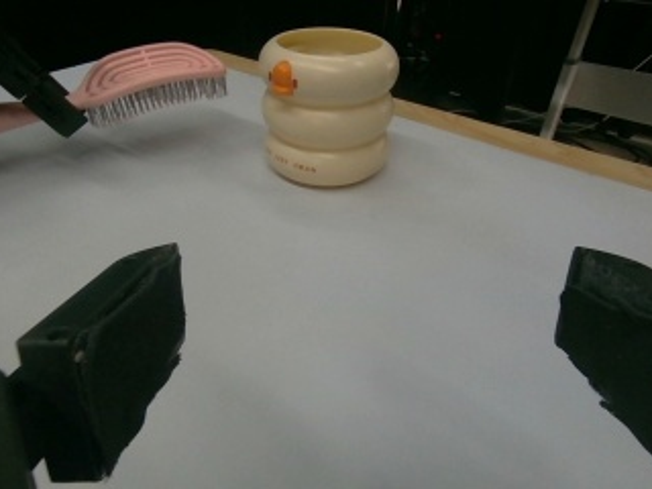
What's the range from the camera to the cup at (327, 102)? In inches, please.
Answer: 11.7 in
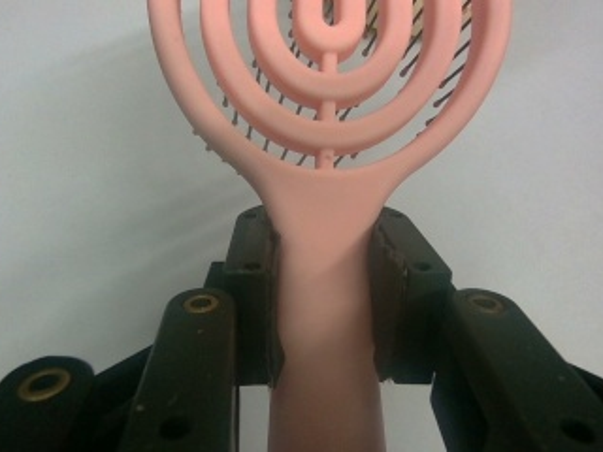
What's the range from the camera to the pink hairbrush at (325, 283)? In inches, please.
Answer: 3.0 in
